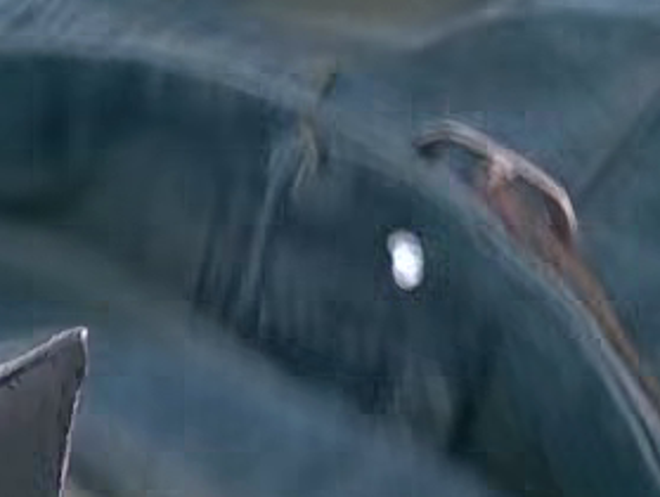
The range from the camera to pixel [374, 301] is 20.7 cm.
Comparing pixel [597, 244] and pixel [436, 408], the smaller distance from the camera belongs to pixel [436, 408].
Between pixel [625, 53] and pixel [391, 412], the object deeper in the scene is pixel [625, 53].
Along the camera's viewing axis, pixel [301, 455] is 20.0 cm out.
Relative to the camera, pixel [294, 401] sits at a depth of 20.9 cm.
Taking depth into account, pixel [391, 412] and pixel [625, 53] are 15.8 cm apart.
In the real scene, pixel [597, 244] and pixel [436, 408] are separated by 6.9 cm, point to point.
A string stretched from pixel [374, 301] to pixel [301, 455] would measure 3.7 cm.
